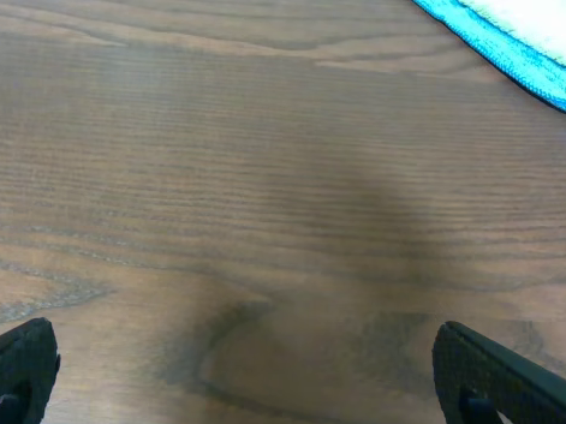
- camera range to the spot at x=200, y=408: 16.6cm
- farther one between the spot at x=106, y=185 and the spot at x=534, y=100: the spot at x=534, y=100
- the spot at x=220, y=263 camera range: 20.0cm
- distance camera to the spot at x=266, y=317: 19.1cm
- the spot at x=102, y=201 depth estimate: 20.6cm
- depth of the spot at x=416, y=338: 19.9cm
- dist the spot at x=220, y=263 to the spot at x=102, y=201: 7.5cm
